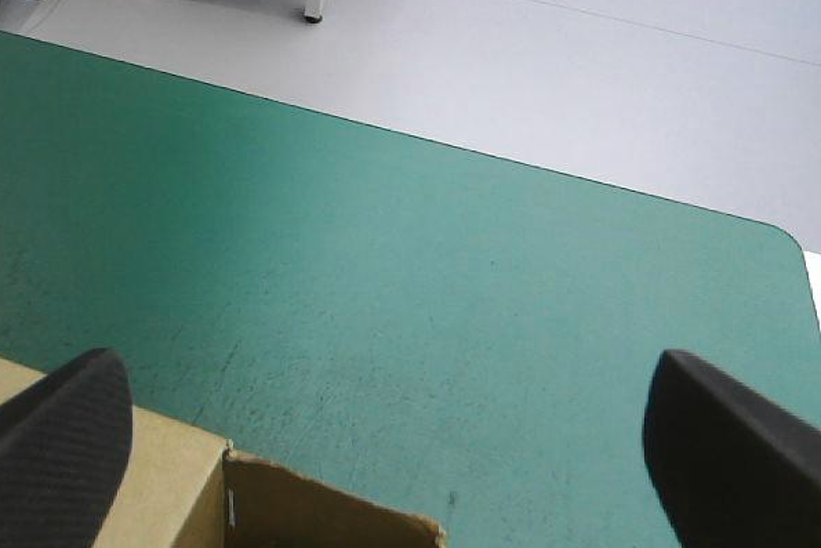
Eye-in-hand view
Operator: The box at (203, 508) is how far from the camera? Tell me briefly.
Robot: It's 12.1 inches away.
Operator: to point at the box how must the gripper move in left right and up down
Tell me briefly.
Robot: Just 3.2 inches to the left and 6.2 inches down.
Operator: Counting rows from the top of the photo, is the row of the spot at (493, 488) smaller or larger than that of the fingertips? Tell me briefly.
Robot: The row number is larger for the spot at (493, 488).
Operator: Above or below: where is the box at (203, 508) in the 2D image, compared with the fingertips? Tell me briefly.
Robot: In the 2D image, the box at (203, 508) is below the fingertips.
